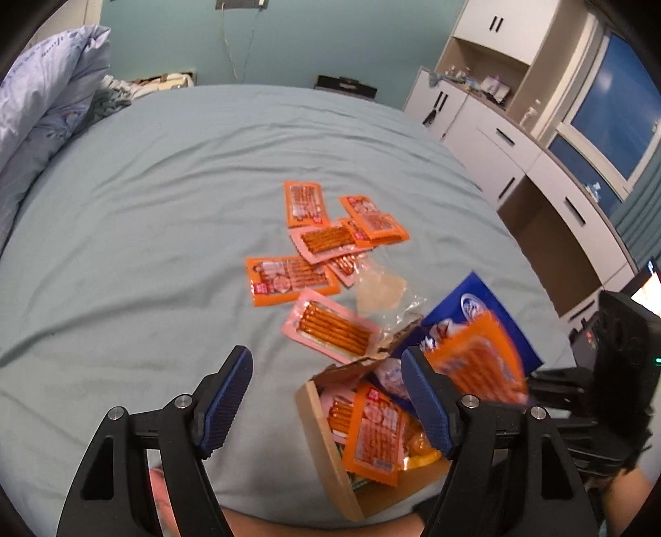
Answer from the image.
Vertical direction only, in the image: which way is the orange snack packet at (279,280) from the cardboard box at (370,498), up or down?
up
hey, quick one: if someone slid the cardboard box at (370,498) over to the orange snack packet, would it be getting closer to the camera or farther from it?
farther
